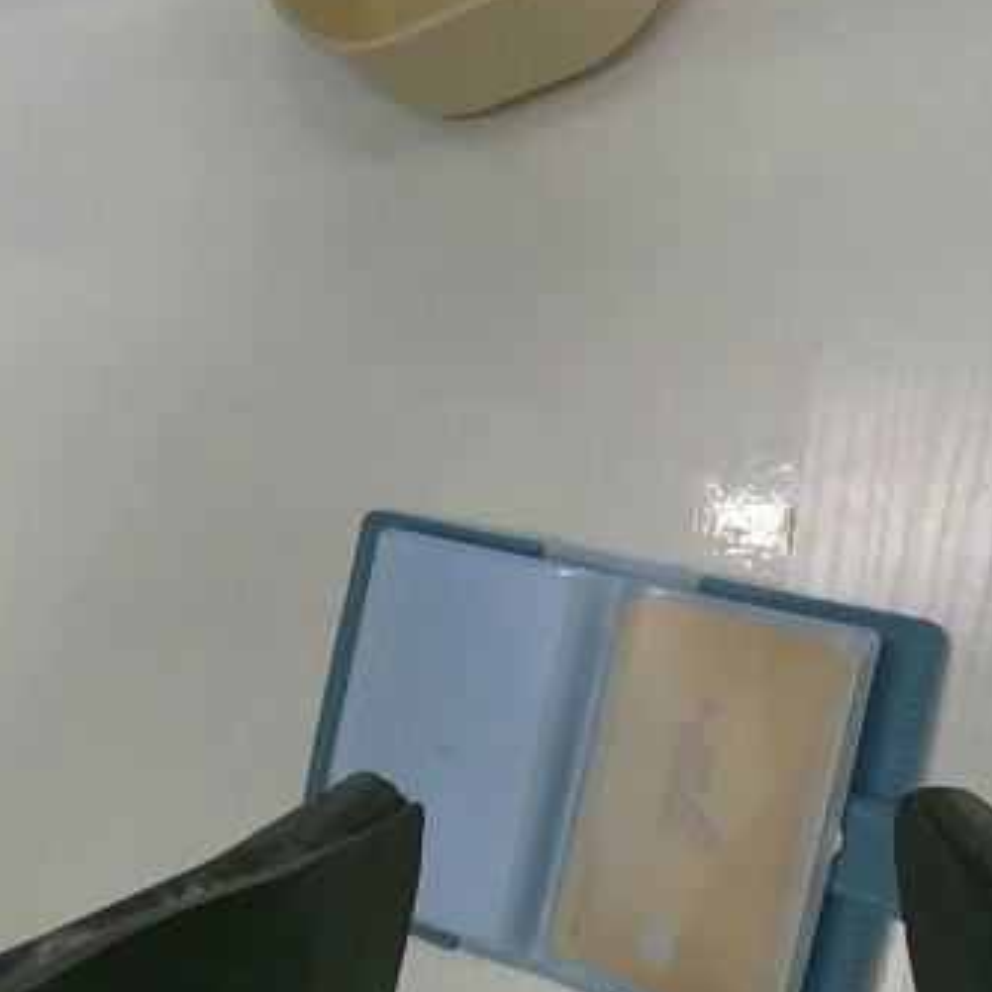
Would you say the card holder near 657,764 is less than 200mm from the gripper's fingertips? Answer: Yep
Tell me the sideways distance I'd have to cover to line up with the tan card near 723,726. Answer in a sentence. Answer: In the left-right direction, the tan card near 723,726 is displaced from the claw by 14mm right.
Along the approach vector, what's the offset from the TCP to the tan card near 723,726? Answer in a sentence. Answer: The forward distance from the fingertips along the gripper's pointing direction to the tan card near 723,726 is 77mm.
